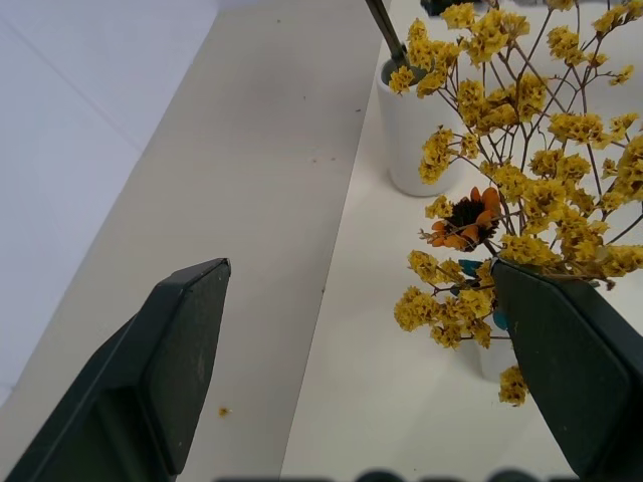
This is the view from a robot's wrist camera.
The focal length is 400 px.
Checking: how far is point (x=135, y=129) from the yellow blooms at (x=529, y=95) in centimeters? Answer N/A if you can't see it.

67.3 cm

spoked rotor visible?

no

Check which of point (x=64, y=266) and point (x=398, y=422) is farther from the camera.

point (x=64, y=266)

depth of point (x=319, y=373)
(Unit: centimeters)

38.2 cm

